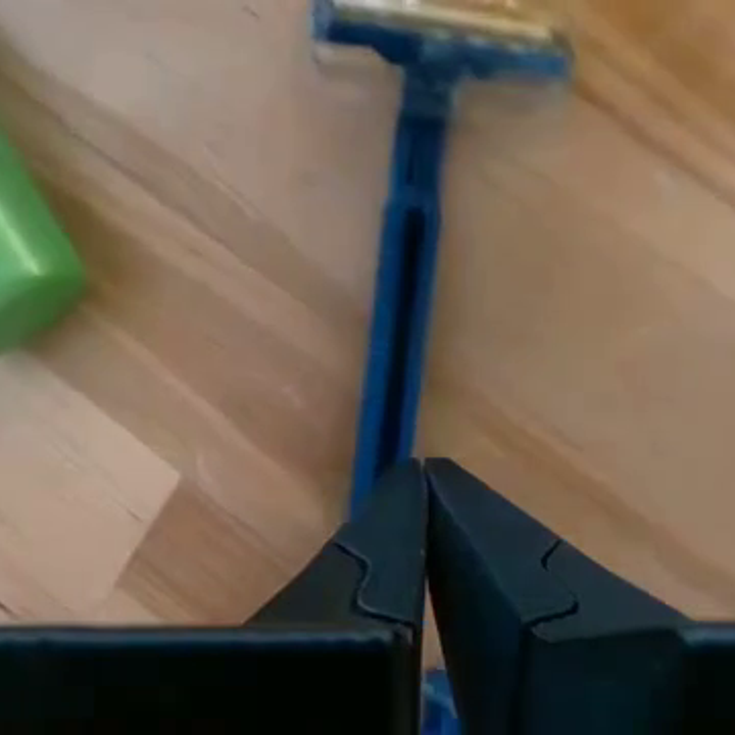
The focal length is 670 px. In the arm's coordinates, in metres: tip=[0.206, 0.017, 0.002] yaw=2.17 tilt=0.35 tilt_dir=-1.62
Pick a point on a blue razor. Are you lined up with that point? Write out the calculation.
Blue razor: pixel (397, 350)
Where the gripper would land: (440, 470)
Error right in the image ≈ -0.008 m
Error up in the image ≈ 0.021 m
Image right, in the arm's axes = (cos(yaw), sin(yaw)) = (cos(2.17), sin(2.17)) = (-0.564, 0.826)
Image up, in the arm's axes = (-sin(yaw), cos(yaw)) = (-0.826, -0.564)
Move = error right × image right + error up × image up = -0.008 × (-0.564, 0.826) + 0.021 × (-0.826, -0.564) = (-0.013, -0.018) m
Goal = tip + move = (0.206, 0.017) + (-0.013, -0.018) = (0.193, -0.001) m
Length of the move = √((-0.013)² + (-0.018)²) = 0.022 m
Lined up (within 0.02 m)? 0.022 ≥ 0.02, so no
